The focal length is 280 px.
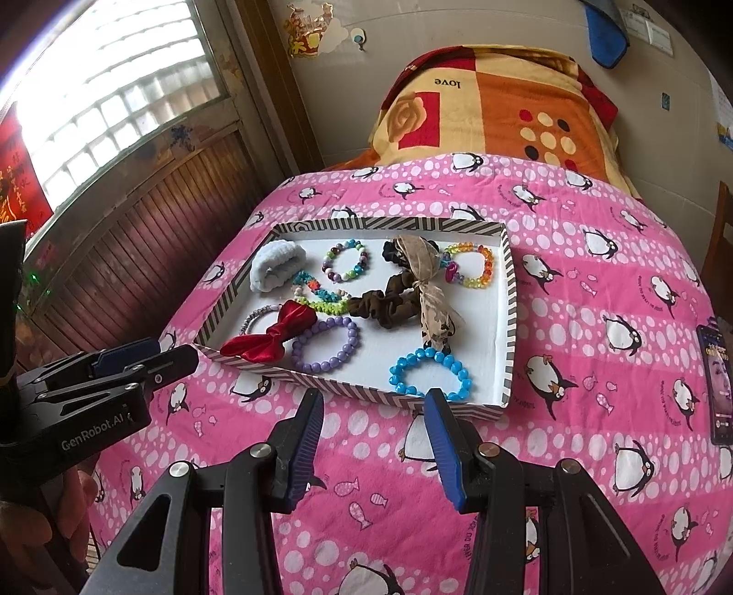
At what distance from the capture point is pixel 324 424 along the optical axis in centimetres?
23.3

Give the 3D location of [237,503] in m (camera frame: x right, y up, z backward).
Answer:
(-0.032, -0.044, -0.053)

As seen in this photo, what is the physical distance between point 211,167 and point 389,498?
27.15 inches

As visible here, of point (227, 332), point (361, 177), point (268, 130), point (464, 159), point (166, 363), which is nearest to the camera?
point (166, 363)

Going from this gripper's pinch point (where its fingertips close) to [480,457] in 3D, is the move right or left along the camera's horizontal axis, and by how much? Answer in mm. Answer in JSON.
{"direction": "right", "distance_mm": 32}

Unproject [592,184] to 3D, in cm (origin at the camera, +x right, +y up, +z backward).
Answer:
(36.2, 22.7, -30.8)

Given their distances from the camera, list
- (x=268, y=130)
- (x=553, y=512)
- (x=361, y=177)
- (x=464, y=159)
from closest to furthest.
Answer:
(x=553, y=512)
(x=464, y=159)
(x=361, y=177)
(x=268, y=130)

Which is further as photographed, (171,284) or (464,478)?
(171,284)

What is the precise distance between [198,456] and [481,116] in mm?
675

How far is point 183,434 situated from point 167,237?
413mm

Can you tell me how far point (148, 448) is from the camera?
0.795 feet

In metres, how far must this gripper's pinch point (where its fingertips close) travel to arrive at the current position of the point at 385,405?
0.11

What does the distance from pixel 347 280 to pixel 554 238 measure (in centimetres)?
27.4

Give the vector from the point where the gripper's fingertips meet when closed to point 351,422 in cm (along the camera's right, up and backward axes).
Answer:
(-1.6, -4.7, -10.0)

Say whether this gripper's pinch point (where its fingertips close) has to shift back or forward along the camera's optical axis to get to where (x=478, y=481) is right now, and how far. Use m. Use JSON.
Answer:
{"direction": "back", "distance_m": 0.062}

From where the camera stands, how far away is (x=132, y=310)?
40.0cm

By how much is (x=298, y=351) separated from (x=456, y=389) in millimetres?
158

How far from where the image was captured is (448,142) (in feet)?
1.36

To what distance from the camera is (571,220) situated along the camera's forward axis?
297mm

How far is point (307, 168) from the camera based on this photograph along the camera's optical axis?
75.2 cm

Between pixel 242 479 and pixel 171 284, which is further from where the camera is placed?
pixel 171 284

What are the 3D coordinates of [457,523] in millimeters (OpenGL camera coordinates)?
(64, -145, -161)

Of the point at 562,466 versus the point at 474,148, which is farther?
the point at 474,148

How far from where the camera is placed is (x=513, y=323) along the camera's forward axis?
8.44 inches

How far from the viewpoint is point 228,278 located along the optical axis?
390 mm

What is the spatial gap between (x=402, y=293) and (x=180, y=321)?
1.091 feet

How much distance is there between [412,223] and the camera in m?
0.34
